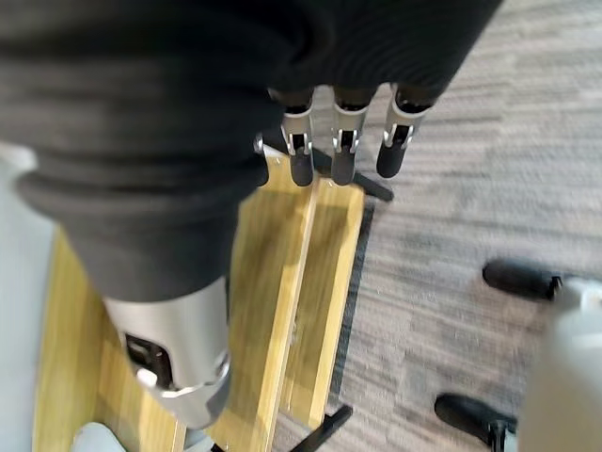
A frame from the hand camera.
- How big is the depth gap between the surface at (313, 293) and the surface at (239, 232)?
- About 13.3cm
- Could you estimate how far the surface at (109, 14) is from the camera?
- About 3.6cm
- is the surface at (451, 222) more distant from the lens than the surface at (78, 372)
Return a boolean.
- True
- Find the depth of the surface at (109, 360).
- About 43.6cm
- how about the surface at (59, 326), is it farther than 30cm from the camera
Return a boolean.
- True
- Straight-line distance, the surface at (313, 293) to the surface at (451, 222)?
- About 31.6cm
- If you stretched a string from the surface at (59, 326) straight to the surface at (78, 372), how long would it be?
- About 7.8cm
